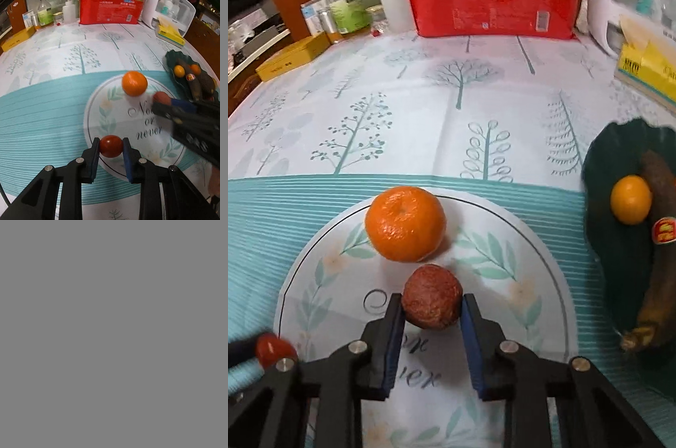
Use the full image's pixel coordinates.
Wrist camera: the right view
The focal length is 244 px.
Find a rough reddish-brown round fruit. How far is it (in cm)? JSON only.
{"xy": [432, 296], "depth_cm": 10.3}
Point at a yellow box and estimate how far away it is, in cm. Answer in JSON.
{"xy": [291, 58], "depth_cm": 36.9}
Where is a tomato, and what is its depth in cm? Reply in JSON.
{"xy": [268, 345], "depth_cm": 10.5}
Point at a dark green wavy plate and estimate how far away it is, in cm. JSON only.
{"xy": [610, 154], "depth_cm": 14.0}
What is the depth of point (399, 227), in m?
0.125
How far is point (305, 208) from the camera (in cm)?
18.6
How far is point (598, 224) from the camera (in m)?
0.119
